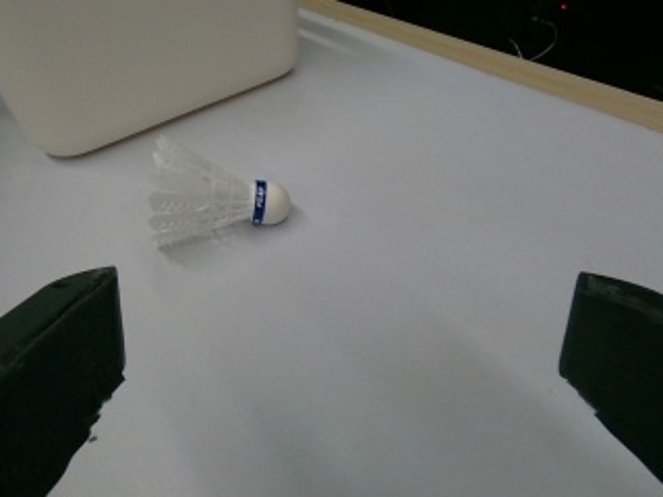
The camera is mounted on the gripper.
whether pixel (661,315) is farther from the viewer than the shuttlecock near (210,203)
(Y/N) N.
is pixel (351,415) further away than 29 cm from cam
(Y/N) N.
